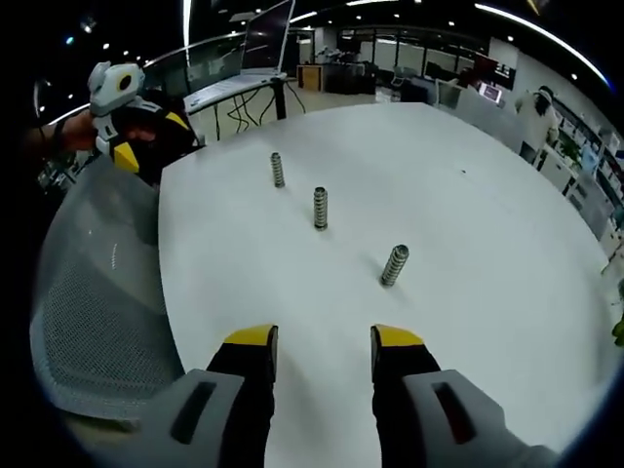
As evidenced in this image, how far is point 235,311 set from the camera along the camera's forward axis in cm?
19.3

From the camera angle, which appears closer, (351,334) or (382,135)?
(351,334)

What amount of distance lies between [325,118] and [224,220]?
460 mm

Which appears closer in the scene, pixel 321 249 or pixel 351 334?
pixel 351 334

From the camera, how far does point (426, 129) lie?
53.2 centimetres

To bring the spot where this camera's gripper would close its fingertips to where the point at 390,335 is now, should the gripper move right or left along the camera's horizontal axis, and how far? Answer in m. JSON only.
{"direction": "right", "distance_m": 0.031}

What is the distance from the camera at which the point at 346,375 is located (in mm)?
152

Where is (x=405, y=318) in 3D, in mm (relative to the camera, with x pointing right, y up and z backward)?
(86, -80, -184)

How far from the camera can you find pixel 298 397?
0.140 m

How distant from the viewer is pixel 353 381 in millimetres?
148

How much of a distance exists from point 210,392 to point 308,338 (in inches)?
5.36

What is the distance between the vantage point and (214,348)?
166 millimetres

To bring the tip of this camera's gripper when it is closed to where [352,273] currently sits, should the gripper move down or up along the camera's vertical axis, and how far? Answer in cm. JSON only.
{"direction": "up", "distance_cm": 2.3}

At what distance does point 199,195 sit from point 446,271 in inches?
15.90

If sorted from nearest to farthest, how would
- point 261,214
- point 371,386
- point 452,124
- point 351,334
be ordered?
point 371,386, point 351,334, point 261,214, point 452,124

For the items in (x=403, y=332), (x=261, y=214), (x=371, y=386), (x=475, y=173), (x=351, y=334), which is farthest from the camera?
(x=475, y=173)

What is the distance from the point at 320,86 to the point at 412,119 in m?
4.617

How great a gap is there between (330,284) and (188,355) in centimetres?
17.3

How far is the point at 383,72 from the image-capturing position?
12.409 feet

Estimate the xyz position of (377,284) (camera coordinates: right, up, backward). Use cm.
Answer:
(6.2, -4.9, -21.1)

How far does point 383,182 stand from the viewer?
32.6 centimetres

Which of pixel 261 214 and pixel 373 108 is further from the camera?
pixel 373 108

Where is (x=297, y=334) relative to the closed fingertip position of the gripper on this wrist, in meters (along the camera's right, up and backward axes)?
(-0.024, -0.029, -0.053)

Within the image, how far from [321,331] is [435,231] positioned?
0.201 m

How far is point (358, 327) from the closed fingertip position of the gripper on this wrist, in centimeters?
6.9

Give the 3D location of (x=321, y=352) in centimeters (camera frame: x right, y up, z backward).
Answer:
(0.2, -10.4, -16.7)

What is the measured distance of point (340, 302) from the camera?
19.9 centimetres
